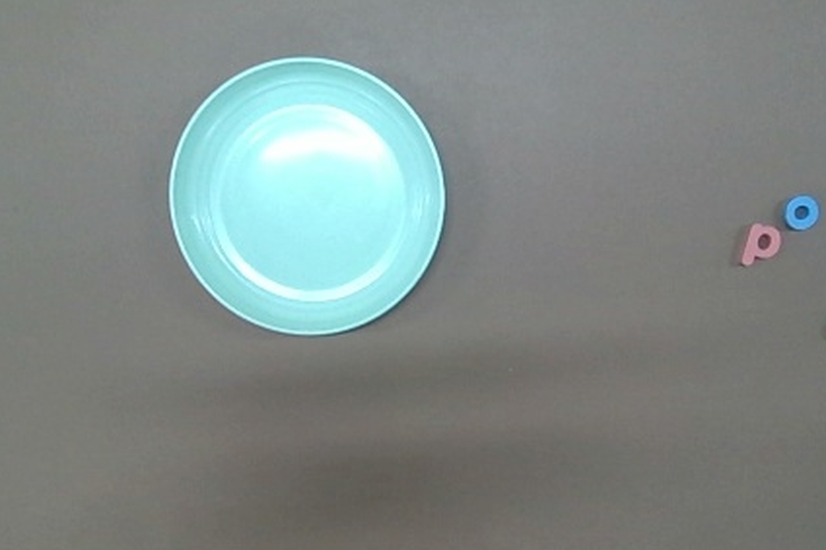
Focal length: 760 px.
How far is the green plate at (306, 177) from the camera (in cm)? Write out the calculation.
Actual size ~ 19.8 cm
Opposite edges: (208, 98), (405, 294)
Size in the image = sqrt((405 - 208)**2 + (294 - 98)**2) = 278 px
Depth = focal length * actual size / size in the image = 760 * 19.8 / 278 = 54.1 cm
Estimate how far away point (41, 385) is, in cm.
58.7
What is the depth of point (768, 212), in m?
0.56
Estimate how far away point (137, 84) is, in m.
0.55
